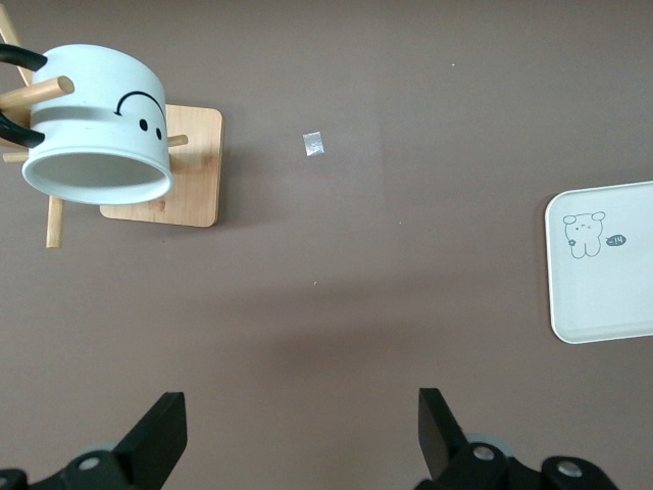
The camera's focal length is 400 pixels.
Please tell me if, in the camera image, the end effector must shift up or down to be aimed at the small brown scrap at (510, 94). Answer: Not in the image.
